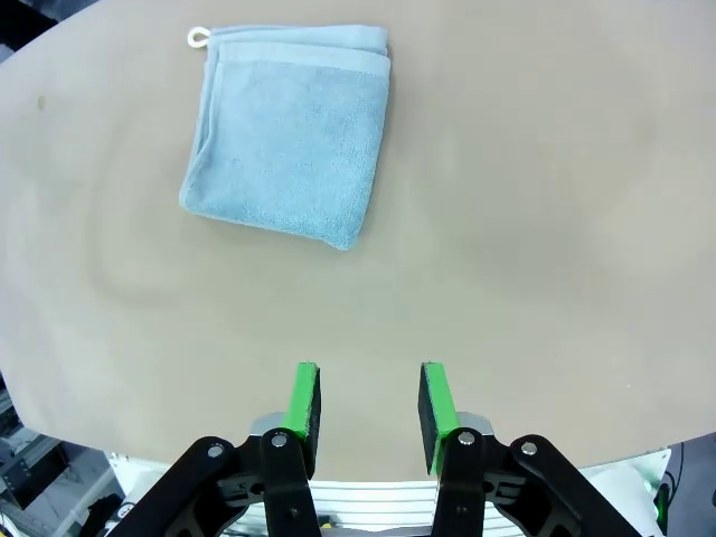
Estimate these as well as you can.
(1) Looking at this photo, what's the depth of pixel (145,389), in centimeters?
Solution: around 44.0 centimeters
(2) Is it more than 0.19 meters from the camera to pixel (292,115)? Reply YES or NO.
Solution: YES
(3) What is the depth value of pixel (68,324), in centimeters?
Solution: around 43.7 centimeters
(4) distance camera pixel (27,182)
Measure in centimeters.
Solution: around 39.6 centimeters
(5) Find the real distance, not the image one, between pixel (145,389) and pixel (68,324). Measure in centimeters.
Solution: around 14.2 centimeters
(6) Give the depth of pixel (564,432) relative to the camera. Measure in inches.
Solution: around 15.0 inches
